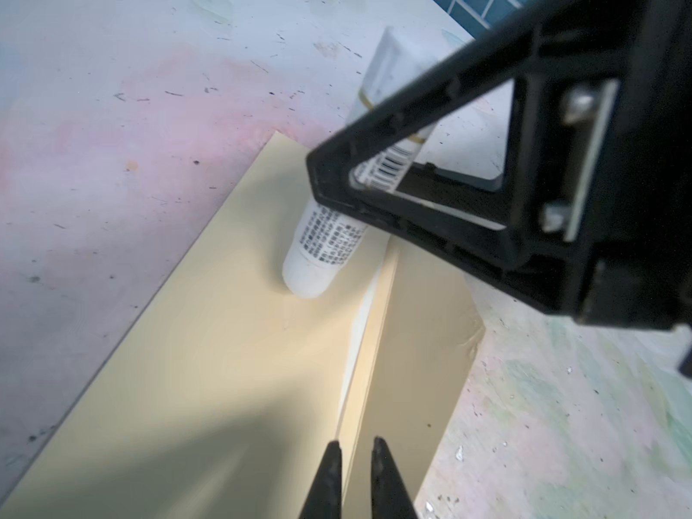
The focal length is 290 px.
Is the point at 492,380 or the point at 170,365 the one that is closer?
the point at 170,365

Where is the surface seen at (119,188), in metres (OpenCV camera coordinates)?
(-0.121, -0.035, 0.162)

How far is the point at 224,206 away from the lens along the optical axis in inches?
6.91

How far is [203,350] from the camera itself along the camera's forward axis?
0.13 m

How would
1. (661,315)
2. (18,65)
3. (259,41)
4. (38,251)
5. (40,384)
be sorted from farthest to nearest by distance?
(259,41) → (18,65) → (38,251) → (40,384) → (661,315)

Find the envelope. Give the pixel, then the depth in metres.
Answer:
(219, 359), 0.132 metres

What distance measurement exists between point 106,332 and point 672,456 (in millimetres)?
352

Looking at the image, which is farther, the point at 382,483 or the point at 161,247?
the point at 161,247

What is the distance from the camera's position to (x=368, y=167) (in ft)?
0.29

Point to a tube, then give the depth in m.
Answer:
[318, 256], 0.115 m

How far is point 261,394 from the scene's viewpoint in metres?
0.13

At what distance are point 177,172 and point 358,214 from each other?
13.8cm

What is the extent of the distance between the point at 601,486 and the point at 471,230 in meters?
0.19

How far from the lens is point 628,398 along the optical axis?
0.660 ft

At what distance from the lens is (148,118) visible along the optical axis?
0.632ft

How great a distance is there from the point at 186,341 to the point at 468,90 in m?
0.14

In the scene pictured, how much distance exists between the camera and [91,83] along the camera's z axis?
193 mm

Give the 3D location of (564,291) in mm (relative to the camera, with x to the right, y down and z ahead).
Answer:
(52, 7, 66)

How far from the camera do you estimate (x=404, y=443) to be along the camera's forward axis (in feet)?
0.45
